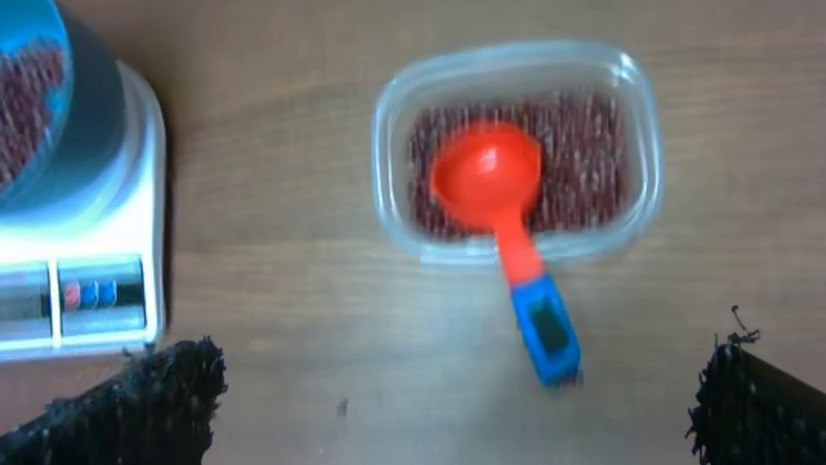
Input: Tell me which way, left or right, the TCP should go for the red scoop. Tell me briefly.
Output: From what I can see, right.
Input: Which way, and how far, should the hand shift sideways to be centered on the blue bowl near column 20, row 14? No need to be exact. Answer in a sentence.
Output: That's 312 millimetres to the left.
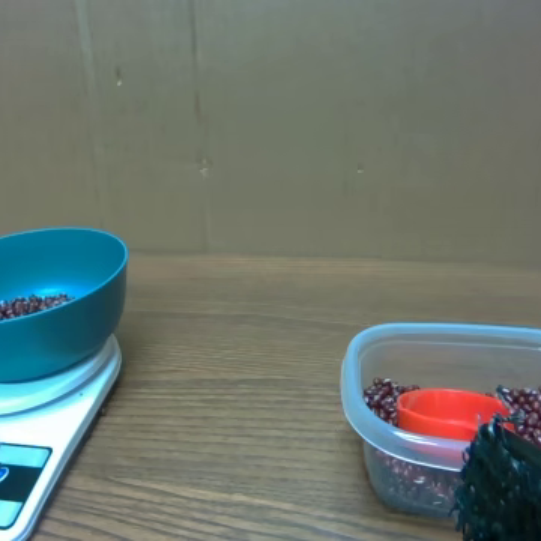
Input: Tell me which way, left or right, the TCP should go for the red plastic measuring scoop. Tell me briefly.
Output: From what I can see, right.
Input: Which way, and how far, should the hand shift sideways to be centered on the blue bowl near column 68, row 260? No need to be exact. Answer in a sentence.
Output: That's 158 millimetres to the left.
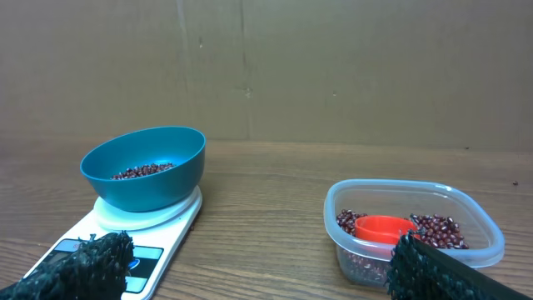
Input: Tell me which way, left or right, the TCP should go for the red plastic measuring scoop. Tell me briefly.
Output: From what I can see, right.
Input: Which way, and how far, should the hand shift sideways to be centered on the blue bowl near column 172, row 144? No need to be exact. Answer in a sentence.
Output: That's 158 millimetres to the left.
